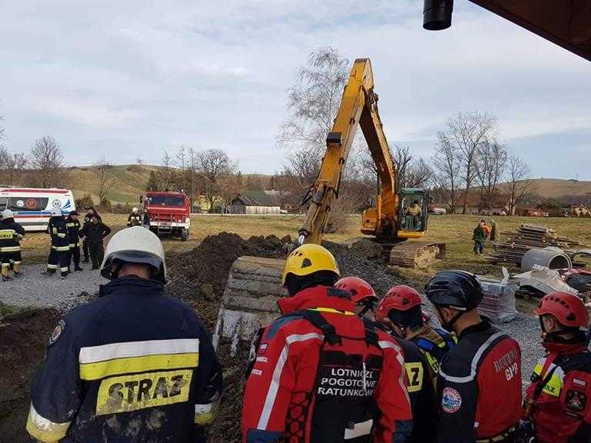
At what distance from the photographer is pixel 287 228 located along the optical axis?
31453mm

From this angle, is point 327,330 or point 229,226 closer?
point 327,330

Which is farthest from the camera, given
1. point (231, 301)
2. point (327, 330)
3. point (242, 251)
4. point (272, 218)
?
point (272, 218)

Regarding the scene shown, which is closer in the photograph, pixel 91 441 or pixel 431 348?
pixel 91 441

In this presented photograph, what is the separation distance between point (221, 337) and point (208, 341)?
432 cm

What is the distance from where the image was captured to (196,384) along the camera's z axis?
7.36 ft

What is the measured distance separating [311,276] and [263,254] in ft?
34.1

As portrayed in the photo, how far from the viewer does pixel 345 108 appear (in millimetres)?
9469

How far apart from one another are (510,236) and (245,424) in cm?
2178

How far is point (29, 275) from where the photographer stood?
1261cm

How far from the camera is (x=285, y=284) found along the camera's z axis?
2398 mm

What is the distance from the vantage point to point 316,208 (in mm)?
7957

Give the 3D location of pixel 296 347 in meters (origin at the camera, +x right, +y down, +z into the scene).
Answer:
(0.00, 0.51, 1.87)

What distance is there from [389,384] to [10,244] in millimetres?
12336

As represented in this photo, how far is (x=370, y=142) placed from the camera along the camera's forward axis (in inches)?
489

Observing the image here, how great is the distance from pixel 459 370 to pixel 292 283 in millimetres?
927

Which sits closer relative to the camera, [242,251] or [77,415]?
[77,415]

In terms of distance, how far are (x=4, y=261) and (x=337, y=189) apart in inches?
356

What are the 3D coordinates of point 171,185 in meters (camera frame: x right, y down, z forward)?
(-17.19, -4.98, 63.56)

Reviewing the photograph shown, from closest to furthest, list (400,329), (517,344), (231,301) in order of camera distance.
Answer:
(517,344), (400,329), (231,301)

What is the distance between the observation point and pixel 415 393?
2514mm

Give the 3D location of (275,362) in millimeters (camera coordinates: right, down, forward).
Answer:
(-80, 577, 1867)

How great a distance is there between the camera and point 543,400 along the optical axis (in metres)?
2.87
